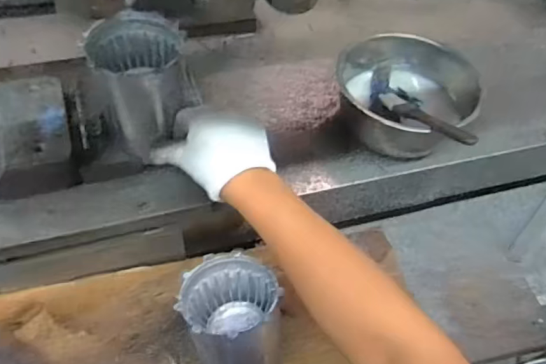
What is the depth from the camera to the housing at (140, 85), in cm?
50.2
